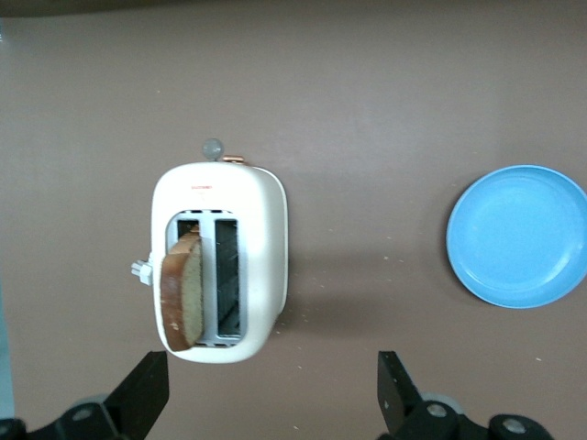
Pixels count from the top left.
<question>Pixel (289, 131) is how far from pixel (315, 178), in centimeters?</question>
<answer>7.9 cm.</answer>
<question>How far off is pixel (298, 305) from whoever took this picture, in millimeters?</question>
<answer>543 mm.</answer>
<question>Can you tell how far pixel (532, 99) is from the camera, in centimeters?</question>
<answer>49.1 cm.</answer>
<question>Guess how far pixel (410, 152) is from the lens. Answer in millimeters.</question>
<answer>510 mm.</answer>
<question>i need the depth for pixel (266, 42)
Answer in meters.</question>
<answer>0.514 m.</answer>
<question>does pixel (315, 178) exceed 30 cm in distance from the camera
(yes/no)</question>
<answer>Yes.</answer>
